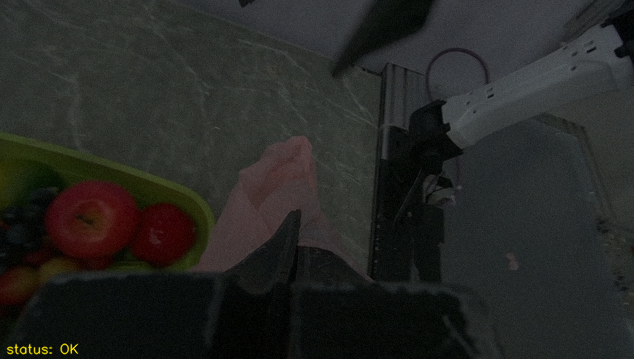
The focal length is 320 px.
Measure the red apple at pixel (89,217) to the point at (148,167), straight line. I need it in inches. Approx. 6.7 inches.
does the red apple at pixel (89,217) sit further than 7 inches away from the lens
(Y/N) Y.
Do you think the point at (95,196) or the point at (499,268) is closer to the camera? The point at (95,196).
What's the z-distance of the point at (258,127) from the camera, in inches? Approx. 21.7 inches.
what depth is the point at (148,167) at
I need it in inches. Approx. 18.2 inches.
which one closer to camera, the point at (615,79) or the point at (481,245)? The point at (615,79).
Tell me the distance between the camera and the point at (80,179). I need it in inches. Approx. 15.4 inches.
